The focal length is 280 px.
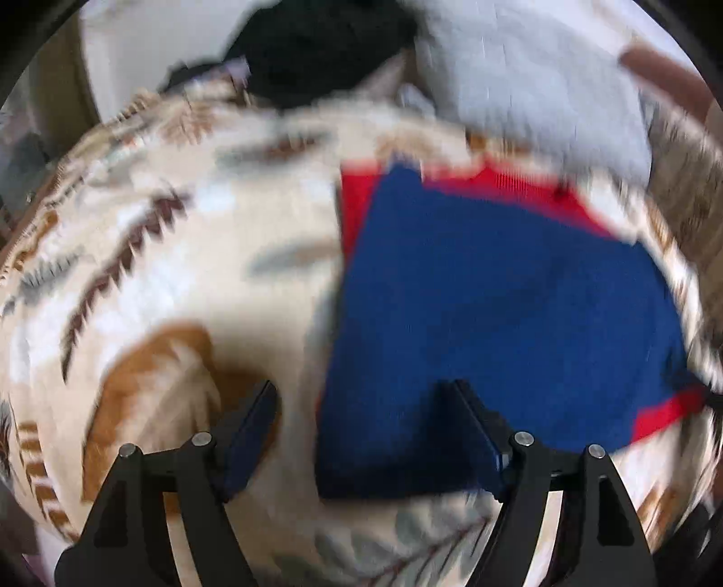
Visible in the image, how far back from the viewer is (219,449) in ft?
0.218

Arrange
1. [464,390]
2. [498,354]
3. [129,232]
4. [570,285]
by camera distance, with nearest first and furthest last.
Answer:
1. [464,390]
2. [498,354]
3. [570,285]
4. [129,232]

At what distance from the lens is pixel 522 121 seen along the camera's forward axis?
0.913 ft

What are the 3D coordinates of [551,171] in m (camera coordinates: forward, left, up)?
(0.310, -0.291, 0.213)

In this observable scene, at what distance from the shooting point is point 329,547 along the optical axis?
0.302 feet

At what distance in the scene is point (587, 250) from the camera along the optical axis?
0.177 m

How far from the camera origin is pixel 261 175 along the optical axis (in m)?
0.227

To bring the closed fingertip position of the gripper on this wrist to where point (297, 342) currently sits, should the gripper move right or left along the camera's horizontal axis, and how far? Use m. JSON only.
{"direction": "left", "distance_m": 0.034}

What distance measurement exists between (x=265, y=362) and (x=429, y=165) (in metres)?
0.257

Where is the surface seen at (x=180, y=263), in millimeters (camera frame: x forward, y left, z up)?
(166, 128, 33)

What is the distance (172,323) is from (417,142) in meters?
0.319

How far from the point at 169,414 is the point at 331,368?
0.299 ft

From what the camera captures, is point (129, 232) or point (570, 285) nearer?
point (570, 285)

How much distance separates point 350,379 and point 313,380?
26 millimetres

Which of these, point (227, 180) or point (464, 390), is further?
point (227, 180)

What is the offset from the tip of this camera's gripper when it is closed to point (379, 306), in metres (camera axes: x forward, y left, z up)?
(0.008, -0.010, 0.037)

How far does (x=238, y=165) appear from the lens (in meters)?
0.241

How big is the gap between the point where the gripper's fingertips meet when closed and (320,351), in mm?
29

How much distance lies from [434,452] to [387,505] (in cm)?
3.4

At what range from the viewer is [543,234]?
0.593 ft

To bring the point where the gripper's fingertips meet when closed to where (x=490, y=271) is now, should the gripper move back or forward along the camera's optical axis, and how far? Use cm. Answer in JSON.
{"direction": "forward", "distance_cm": 2.4}

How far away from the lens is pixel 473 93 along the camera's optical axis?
265 millimetres

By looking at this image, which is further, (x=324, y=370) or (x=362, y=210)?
(x=362, y=210)

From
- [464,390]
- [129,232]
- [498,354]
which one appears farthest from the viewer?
[129,232]

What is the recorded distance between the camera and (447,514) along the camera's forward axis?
0.103m

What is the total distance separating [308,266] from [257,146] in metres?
0.205

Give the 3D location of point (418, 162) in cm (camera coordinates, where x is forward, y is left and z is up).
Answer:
(26.5, -6.3, 16.0)
